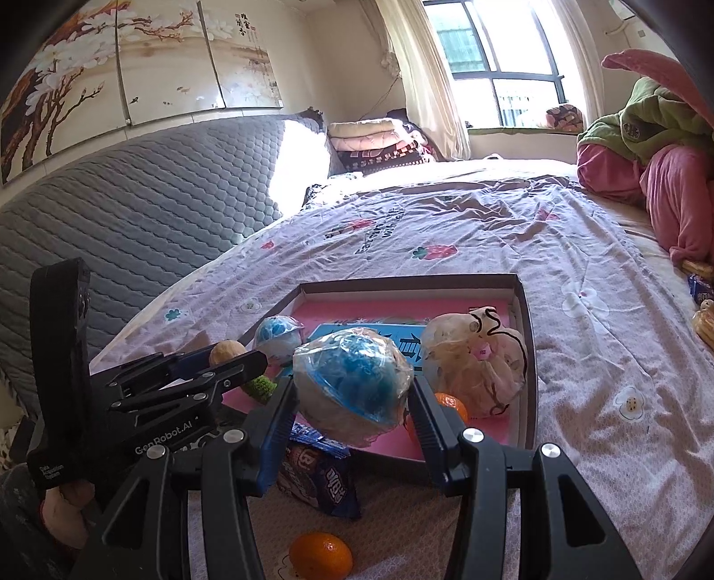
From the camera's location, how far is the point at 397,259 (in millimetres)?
454

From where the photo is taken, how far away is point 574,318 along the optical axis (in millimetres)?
218

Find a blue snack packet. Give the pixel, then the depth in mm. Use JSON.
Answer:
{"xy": [319, 478], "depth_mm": 130}

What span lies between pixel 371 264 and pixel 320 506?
38.8cm

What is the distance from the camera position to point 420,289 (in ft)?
1.079

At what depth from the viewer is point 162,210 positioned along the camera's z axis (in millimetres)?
686

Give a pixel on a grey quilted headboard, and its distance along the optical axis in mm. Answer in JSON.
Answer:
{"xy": [134, 201], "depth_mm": 591}

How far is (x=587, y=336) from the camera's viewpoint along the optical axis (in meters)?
0.190

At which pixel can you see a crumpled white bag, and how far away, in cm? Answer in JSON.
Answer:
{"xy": [472, 362], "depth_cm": 18.7}

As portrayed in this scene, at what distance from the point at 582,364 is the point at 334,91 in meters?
2.993

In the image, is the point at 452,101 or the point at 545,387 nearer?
the point at 545,387

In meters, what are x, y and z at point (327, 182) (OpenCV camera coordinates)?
(-0.148, -0.707, 1.374)

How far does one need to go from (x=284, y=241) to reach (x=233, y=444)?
679 millimetres

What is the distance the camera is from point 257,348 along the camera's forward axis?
258 mm

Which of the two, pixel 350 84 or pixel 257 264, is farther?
pixel 350 84

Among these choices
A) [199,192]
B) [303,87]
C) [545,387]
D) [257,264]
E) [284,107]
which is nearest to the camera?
[545,387]

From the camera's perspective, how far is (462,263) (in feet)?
1.279

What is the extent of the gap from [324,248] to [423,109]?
2299 mm

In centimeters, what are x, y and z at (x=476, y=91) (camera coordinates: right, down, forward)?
(143.9, -260.8, 220.3)

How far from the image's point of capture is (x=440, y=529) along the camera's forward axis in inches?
4.64

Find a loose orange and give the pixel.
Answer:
[319,556]
